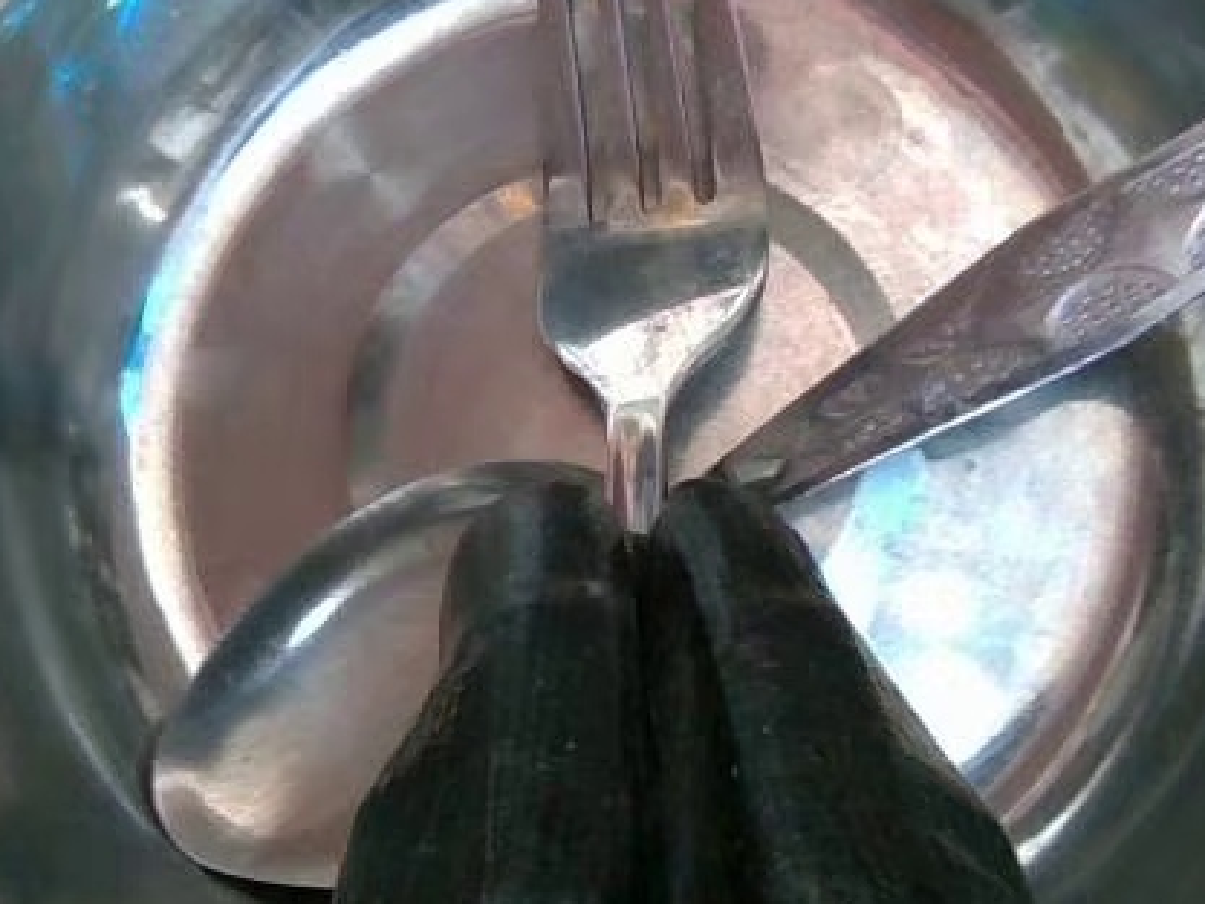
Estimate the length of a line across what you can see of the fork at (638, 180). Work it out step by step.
Physical size ≈ 2.6 cm
Opposite edges: (545, 182), (765, 179)
Size in the image = √((765 − 545)² + (182 − 179)²) = 220 px
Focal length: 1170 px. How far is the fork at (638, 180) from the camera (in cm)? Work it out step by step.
Depth = focal length × physical size ÷ size in the image = 1170 × 2.6 ÷ 220 = 13.8 cm
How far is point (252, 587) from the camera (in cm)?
13.8
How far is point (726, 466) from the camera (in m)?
0.13
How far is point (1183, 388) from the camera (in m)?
0.12
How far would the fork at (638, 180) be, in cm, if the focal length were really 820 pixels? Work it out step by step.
Depth = focal length × physical size ÷ size in the image = 820 × 2.6 ÷ 220 = 9.7 cm
